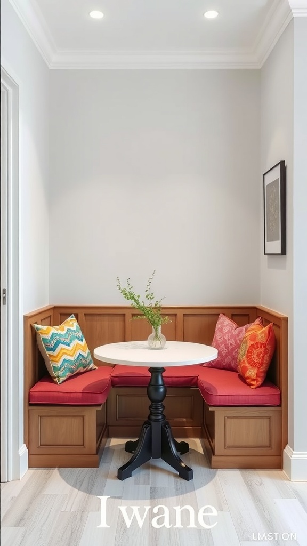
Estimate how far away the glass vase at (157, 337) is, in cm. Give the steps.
Edge pixels: (159, 326), (159, 349)
Actual size ≈ 15.0 cm
Size in the image = 349 - 326 = 23 px
Focal length ≈ 460 px
Depth = focal length * actual size / size in the image = 460 * 15.0 / 23 = 300.0 cm
